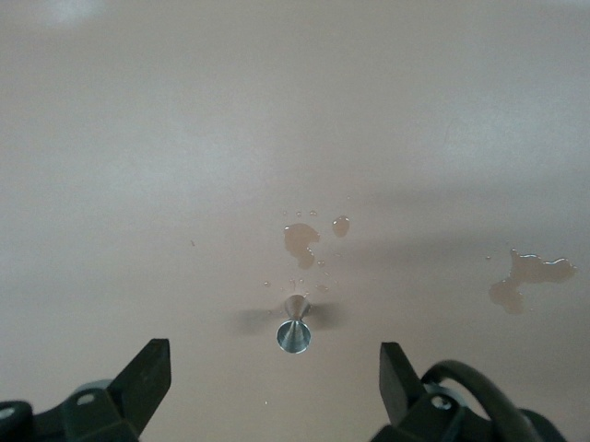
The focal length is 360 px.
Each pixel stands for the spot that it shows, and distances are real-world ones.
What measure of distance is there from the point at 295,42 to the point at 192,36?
161mm

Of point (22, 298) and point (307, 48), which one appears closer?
point (307, 48)

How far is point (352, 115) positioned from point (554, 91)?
312mm

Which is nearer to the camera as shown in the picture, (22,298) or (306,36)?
(306,36)

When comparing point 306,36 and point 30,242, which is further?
point 30,242

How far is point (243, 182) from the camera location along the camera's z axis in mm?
578

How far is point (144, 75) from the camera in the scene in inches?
22.03

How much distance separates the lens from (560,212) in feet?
1.871

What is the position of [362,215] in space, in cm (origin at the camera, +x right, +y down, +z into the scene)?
(10.5, -1.5, 57.9)

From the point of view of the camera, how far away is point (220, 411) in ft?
2.077

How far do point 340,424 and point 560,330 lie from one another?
16.03 inches

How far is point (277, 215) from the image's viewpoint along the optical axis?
583 mm

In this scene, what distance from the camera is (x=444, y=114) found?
0.555 meters

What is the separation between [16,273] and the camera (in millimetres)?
610

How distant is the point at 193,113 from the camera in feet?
1.855

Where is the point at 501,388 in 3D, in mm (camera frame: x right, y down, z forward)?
(353, 282, 612)

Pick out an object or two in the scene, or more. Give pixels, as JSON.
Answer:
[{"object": "jigger", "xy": [293, 328]}]

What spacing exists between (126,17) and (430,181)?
0.540m
